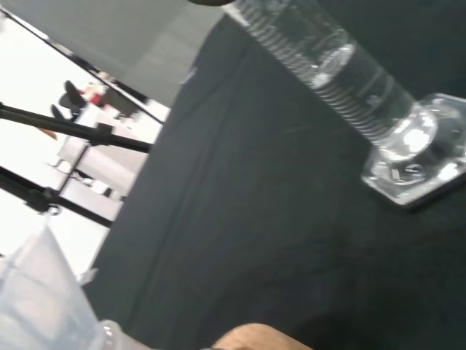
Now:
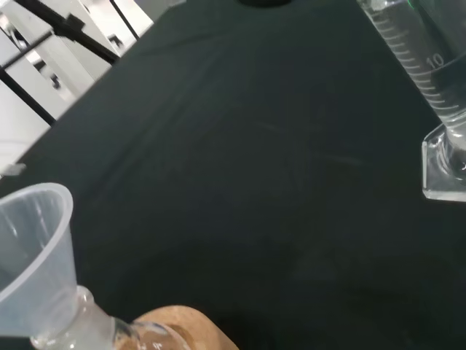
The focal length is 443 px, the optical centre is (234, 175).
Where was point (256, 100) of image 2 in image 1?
[272, 114]
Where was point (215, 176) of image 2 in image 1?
[253, 197]
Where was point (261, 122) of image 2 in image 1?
[281, 129]
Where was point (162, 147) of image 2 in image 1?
[201, 196]
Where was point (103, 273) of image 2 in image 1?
[176, 335]
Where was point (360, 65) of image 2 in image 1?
[357, 34]
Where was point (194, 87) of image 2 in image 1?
[216, 133]
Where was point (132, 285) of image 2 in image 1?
[203, 334]
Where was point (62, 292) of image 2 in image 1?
[70, 324]
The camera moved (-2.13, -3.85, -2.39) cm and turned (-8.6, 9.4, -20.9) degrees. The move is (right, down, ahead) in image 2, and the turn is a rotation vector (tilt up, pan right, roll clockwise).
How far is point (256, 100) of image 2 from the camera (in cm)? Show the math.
In image 1: (272, 114)
Lens distortion: small
With the camera's turn undone = (272, 114) rotated by (8.6, -9.4, 20.9) degrees = (233, 51)
Disparity in y = 51 - 100 = -49 px
Pixels from centre = 51 - 175 = -124 px
Depth = (focal length * move down - pixels from centre * move ahead) / disparity = (443 * (-3.85) - (-124) * (-2.39)) / (-49) = (-1705.55 - 296.36) / (-49) = -2001.91 / (-49) = 40.9 cm
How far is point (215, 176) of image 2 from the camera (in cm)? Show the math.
In image 1: (253, 197)
Lens distortion: small
With the camera's turn undone = (253, 197) rotated by (8.6, -9.4, 20.9) degrees = (184, 124)
Disparity in y = 124 - 176 = -52 px
Pixels from centre = 124 - 175 = -51 px
Depth = (focal length * move down - pixels from centre * move ahead) / disparity = (443 * (-3.85) - (-51) * (-2.39)) / (-52) = (-1705.55 - 121.89) / (-52) = -1827.44 / (-52) = 35.1 cm
